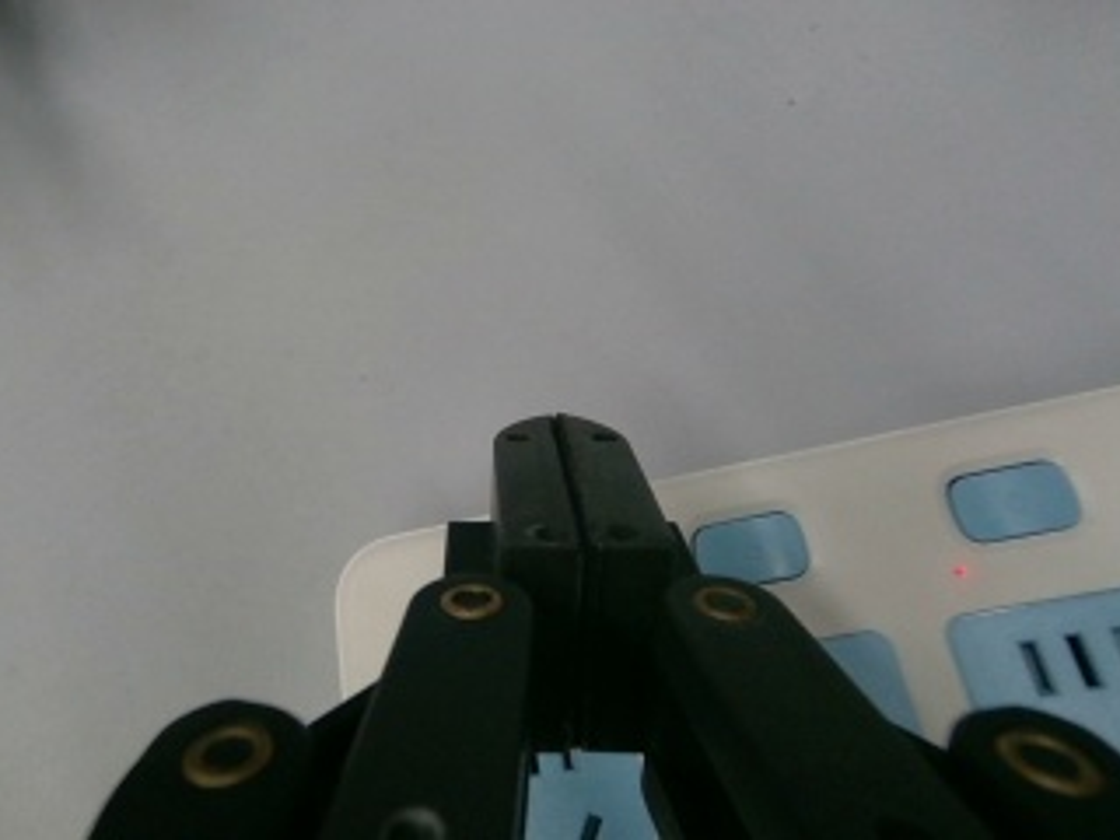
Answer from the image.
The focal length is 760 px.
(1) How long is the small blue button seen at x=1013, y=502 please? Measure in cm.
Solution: roughly 1.8 cm
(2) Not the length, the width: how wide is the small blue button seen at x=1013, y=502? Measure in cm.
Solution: roughly 1.2 cm
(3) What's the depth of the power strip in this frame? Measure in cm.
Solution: roughly 12.2 cm
